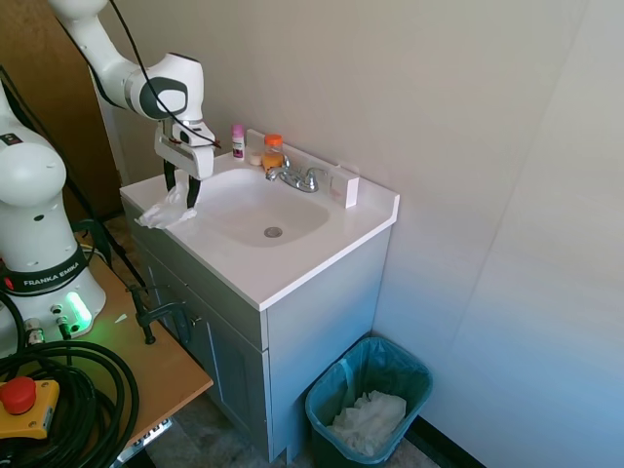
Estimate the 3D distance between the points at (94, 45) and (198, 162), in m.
0.289
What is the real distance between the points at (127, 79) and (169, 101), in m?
0.088
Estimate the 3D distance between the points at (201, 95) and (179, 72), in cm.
7.3
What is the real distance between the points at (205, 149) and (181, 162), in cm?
8.3
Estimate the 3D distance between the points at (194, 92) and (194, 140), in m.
0.106
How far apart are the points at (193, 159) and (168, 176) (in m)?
0.148
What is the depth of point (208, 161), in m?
0.885
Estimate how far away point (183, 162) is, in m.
0.912
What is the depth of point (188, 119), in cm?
86.3
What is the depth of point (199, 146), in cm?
87.0
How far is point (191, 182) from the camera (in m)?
0.927
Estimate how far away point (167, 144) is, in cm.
94.0
